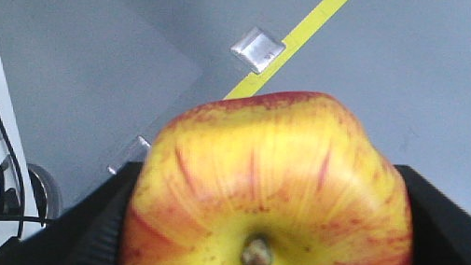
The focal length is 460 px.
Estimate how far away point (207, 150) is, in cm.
9.7
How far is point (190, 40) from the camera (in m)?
1.337
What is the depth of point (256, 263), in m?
0.097
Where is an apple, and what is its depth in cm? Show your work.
Pixel: (268, 214)
Edge pixels: (128, 206), (408, 206)
Size in the image = 408 − 128 = 280 px
Real size ≈ 6.0 cm
Depth = focal length × real size / size in the image = 460 × 6.0 / 280 = 9.9 cm
